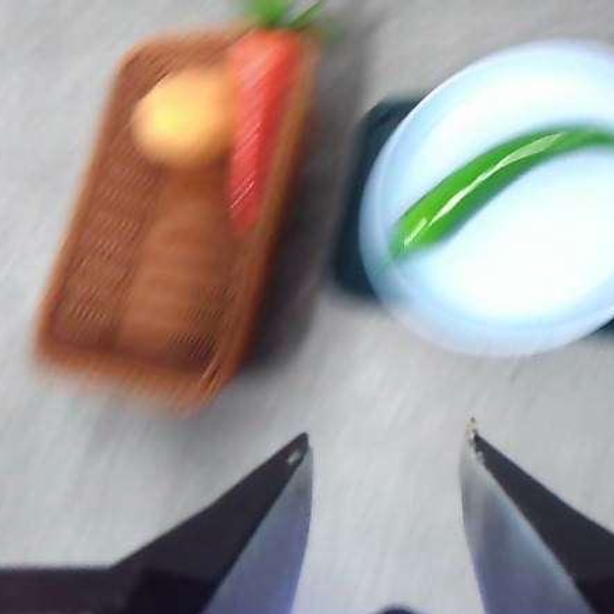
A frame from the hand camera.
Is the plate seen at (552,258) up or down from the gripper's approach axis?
Down.

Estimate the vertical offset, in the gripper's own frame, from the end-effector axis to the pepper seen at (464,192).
1.2 centimetres up.

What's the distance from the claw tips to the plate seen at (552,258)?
27.6 centimetres.

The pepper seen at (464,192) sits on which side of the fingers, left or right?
Right.

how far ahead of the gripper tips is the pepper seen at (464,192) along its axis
27.6 centimetres.

